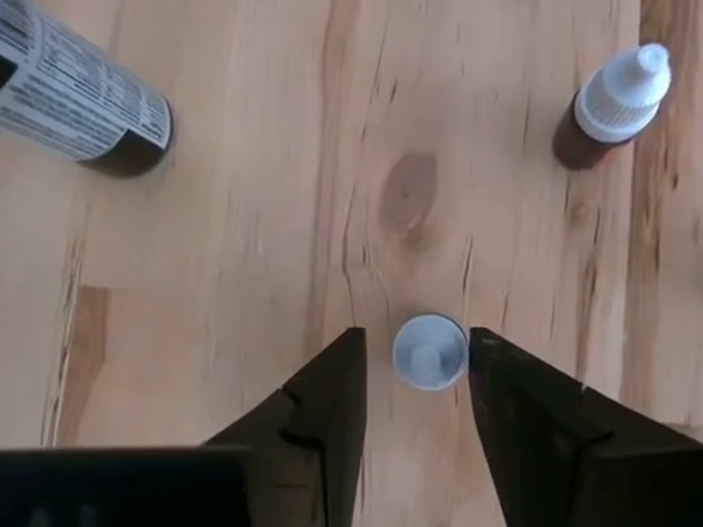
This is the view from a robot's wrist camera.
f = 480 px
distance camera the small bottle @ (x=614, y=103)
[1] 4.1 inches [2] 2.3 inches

1

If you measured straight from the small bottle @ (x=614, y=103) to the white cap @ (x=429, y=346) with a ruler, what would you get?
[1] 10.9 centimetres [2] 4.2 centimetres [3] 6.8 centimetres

3

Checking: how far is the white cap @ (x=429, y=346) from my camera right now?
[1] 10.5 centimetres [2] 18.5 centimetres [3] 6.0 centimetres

1

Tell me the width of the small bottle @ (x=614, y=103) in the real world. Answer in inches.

0.7 inches

